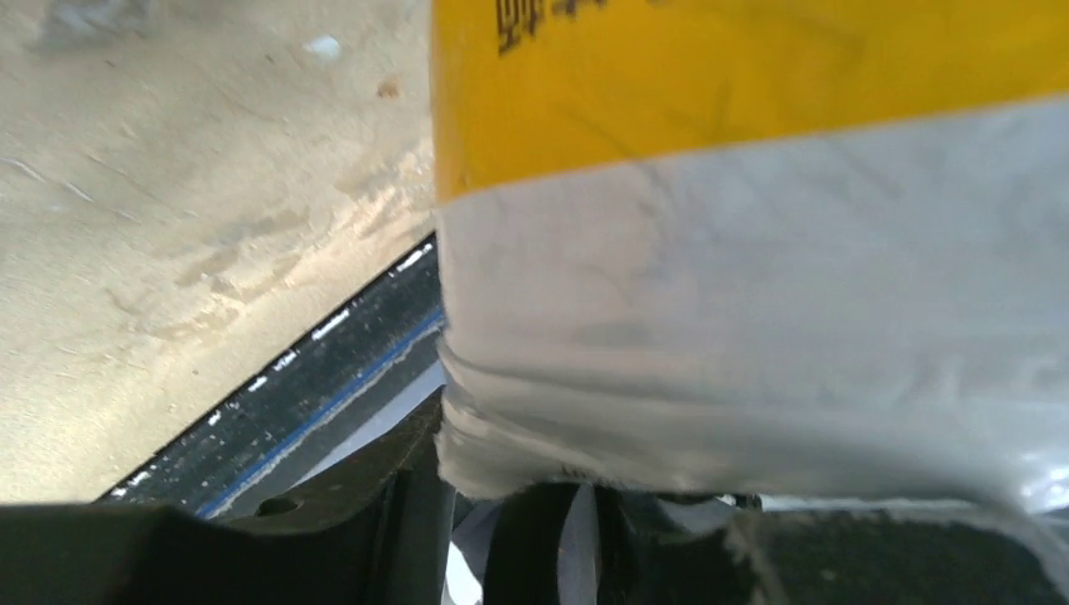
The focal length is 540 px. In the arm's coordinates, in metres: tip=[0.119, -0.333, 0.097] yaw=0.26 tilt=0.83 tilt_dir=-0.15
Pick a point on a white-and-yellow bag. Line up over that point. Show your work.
White-and-yellow bag: at (755, 177)
Going straight down, the gripper lands at: (319, 200)
Offset right in the image ≈ 0.015 m
Offset up in the image ≈ 0.103 m
Image right, in the arm's axes = (cos(yaw), sin(yaw)) = (cos(0.26), sin(0.26)) = (0.966, 0.257)
Image up, in the arm's axes = (-sin(yaw), cos(yaw)) = (-0.257, 0.966)
Move = offset right · image right + offset up · image up = 0.015 · (0.966, 0.257) + 0.103 · (-0.257, 0.966) = (-0.012, 0.103) m
Goal = tip + move = (0.119, -0.333) + (-0.012, 0.103) = (0.107, -0.230) m
Length of the move = √((-0.012)² + 0.103²) = 0.104 m
Lined up before moving (within 0.02 m)? 0.104 ≥ 0.02, so no
